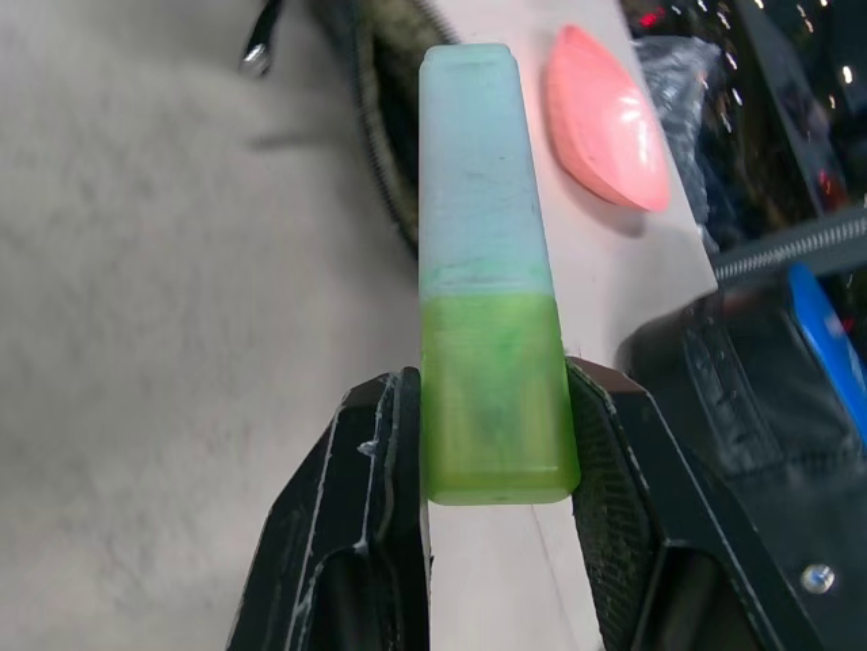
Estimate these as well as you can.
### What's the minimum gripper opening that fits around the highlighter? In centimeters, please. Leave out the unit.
2.5

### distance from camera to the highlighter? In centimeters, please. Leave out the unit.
10.0

